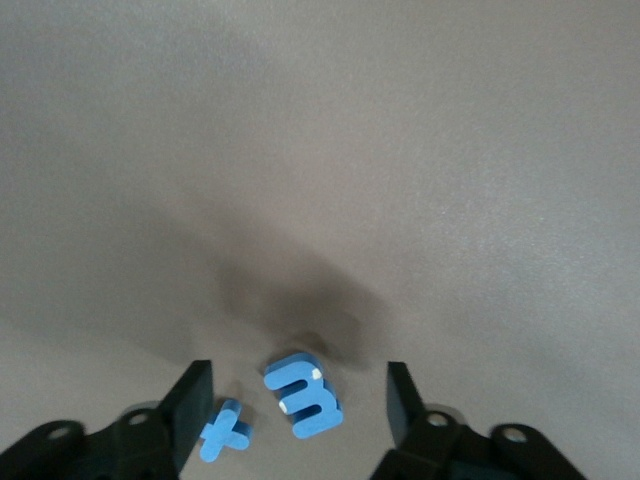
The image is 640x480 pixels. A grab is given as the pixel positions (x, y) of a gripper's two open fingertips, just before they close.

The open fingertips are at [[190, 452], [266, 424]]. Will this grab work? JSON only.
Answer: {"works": true}

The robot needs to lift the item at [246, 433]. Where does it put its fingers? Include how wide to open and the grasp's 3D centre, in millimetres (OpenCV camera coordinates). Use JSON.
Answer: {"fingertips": [[187, 415], [275, 441]], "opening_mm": 41, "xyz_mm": [-42, 84, 176]}

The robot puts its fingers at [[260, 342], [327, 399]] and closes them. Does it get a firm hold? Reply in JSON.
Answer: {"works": false, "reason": "finger_hits_object"}

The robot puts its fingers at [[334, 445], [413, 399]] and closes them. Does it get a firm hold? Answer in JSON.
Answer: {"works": false, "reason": "misses"}

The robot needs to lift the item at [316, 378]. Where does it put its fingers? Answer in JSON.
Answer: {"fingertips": [[261, 409], [352, 368]]}

